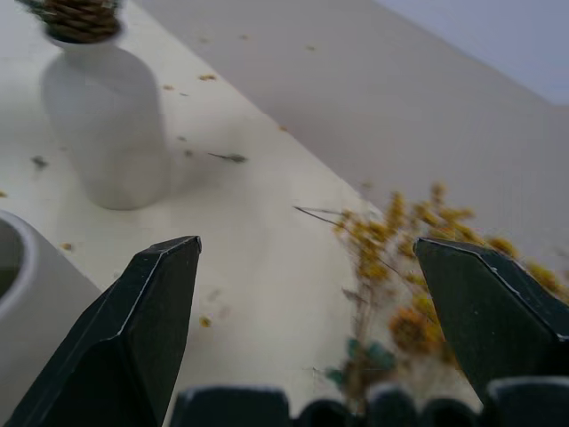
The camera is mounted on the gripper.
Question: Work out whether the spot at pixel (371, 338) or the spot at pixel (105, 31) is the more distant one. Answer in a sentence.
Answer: As for the spot at pixel (371, 338) and the spot at pixel (105, 31), the farther away is the spot at pixel (371, 338).

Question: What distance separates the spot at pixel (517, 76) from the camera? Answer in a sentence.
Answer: Relative to the camera, the spot at pixel (517, 76) sits at a depth of 0.54m.

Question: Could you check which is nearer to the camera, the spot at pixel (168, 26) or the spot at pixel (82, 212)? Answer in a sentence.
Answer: Looking at the spot at pixel (168, 26) and the spot at pixel (82, 212), what sits nearer the lens is the spot at pixel (82, 212).

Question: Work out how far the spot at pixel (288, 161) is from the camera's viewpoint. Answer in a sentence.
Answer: The camera sees the spot at pixel (288, 161) at a depth of 0.37m.

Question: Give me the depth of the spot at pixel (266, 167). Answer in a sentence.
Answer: The image puts the spot at pixel (266, 167) at a depth of 0.36m.

